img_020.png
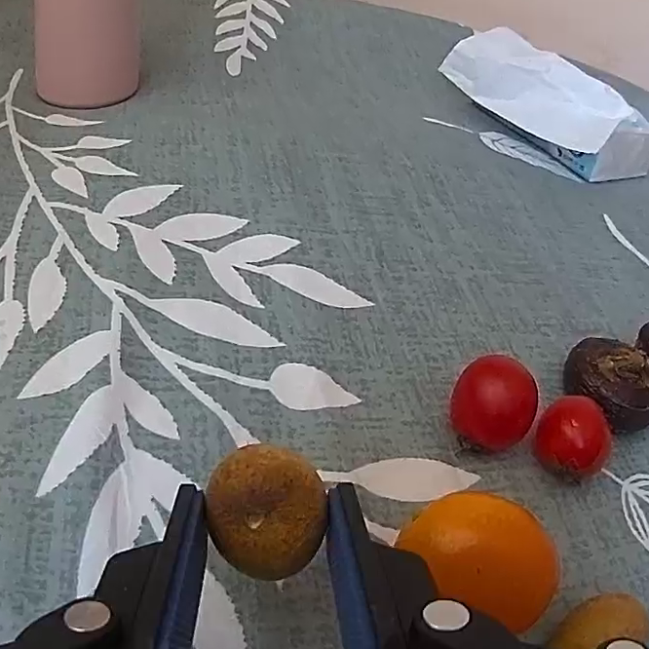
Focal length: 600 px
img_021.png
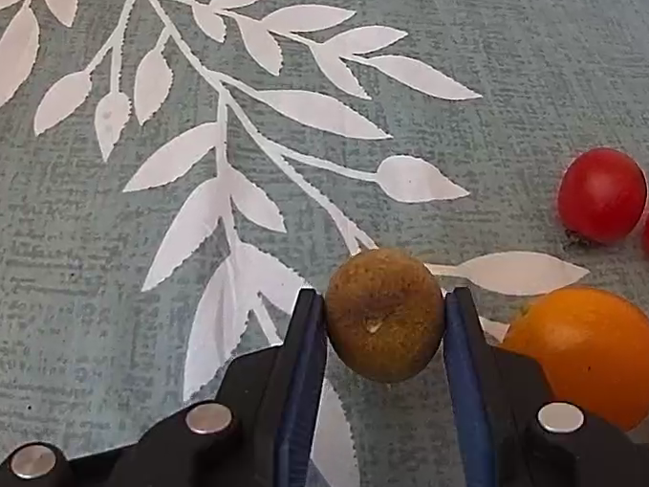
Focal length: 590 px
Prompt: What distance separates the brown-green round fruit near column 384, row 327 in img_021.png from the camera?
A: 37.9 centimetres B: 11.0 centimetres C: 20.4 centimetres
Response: B

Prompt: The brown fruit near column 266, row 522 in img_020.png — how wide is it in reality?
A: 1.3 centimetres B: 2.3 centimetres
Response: B

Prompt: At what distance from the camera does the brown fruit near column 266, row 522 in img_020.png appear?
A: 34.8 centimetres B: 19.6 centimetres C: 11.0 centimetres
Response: C

